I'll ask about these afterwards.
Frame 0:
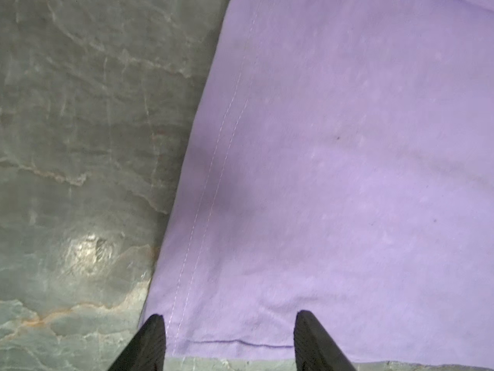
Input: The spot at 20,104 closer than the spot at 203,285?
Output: Yes
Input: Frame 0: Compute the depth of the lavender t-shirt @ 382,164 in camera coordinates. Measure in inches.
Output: 6.0 in
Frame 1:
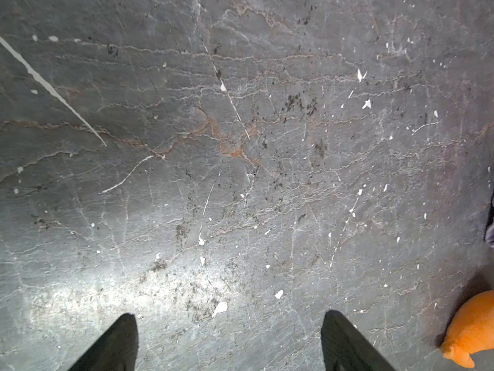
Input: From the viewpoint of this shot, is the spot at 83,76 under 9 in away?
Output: Yes
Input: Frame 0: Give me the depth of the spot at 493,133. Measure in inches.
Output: 6.8 in
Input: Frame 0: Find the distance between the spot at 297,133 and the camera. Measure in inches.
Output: 5.4 in
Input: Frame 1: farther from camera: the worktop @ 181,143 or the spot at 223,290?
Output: The spot at 223,290
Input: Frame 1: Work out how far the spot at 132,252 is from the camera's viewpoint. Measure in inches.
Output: 5.8 in
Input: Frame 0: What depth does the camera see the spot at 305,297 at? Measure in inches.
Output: 6.1 in
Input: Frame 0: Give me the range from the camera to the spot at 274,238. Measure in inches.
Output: 5.6 in
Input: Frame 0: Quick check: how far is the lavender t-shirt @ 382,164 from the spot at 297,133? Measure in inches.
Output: 2.2 in
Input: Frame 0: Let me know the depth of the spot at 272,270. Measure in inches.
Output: 5.7 in
